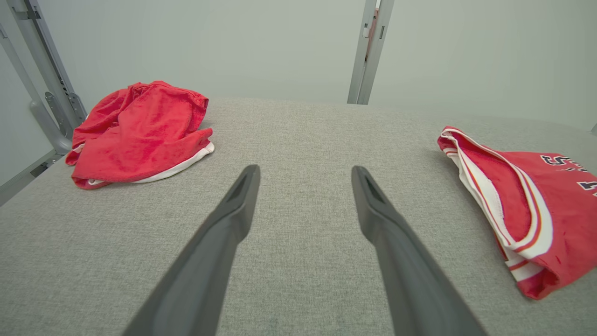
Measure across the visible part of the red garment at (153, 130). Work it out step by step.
Physical span ≈ 17.6 cm
Edges: (73, 141), (199, 125)
Span in pixels = √((199 − 73)² + (141 − 125)²) = 127 px
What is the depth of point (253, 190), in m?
0.09
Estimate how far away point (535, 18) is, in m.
0.64
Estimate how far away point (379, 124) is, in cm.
39.6
